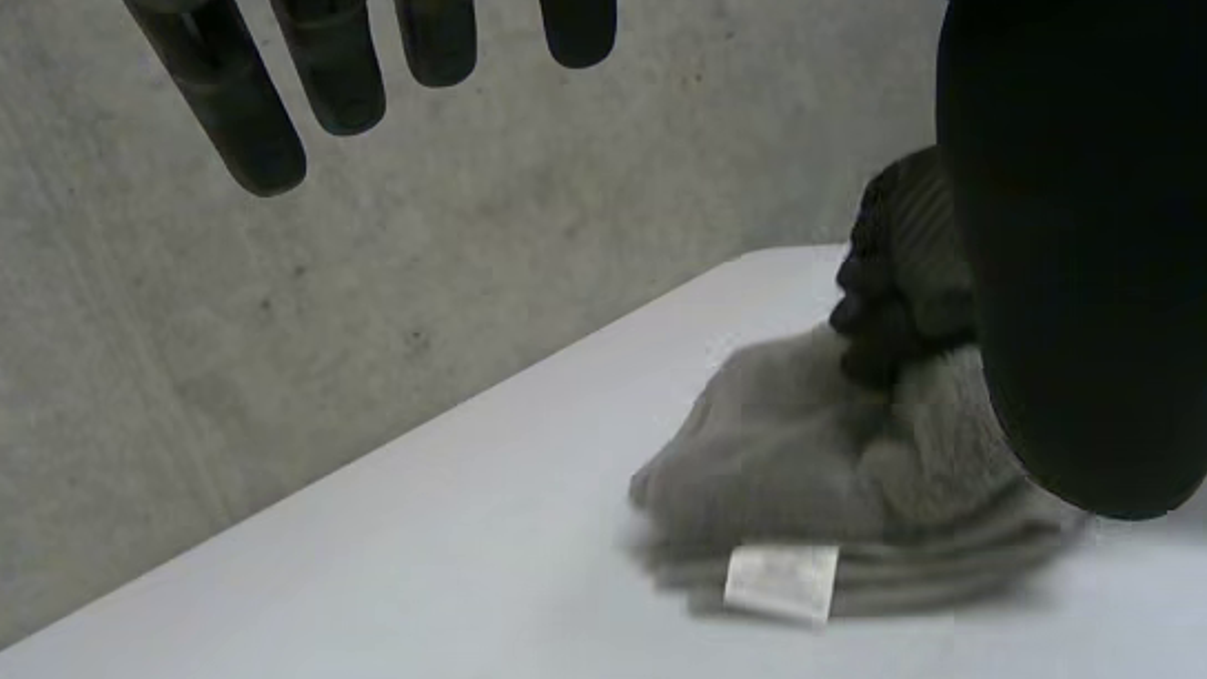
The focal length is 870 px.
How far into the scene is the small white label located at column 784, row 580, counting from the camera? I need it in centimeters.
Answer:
39.0 centimeters
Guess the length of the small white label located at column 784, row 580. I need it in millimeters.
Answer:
50 millimeters
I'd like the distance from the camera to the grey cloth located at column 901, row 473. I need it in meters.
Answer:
0.375 meters
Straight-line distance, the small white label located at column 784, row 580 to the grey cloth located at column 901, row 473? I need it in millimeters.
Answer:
70 millimeters
